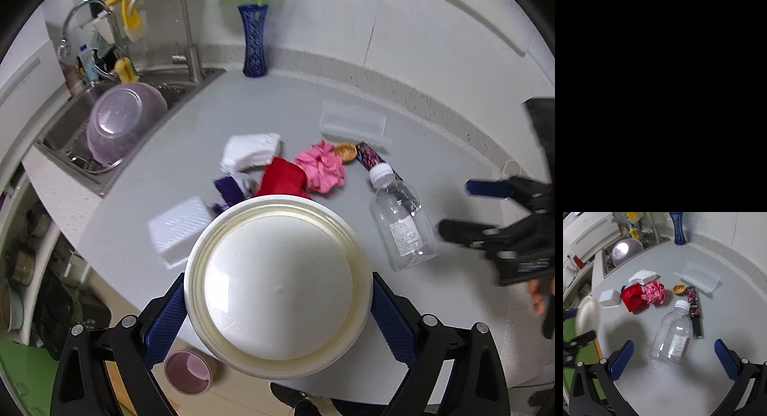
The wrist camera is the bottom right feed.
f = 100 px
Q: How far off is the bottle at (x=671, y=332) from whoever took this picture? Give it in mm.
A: 213
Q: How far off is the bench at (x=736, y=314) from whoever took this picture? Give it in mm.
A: 195
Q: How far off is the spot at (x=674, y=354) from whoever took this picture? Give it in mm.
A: 191
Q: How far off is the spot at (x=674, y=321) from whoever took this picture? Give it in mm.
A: 216
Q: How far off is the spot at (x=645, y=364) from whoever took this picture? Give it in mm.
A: 196
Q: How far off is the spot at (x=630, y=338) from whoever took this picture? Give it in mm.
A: 229
